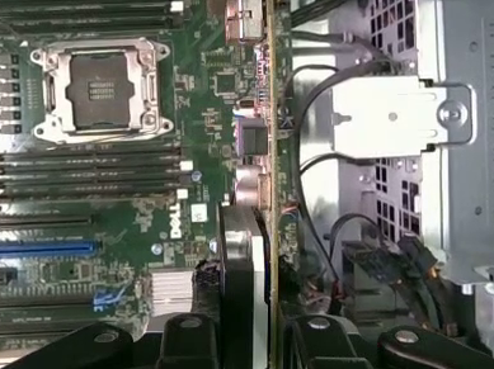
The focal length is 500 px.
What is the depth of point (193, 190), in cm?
37.5
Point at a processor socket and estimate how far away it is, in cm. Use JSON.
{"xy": [102, 85], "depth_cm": 36.9}
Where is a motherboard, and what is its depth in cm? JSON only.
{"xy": [65, 122], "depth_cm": 36.7}
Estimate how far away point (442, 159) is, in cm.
30.0
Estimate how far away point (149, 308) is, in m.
0.376
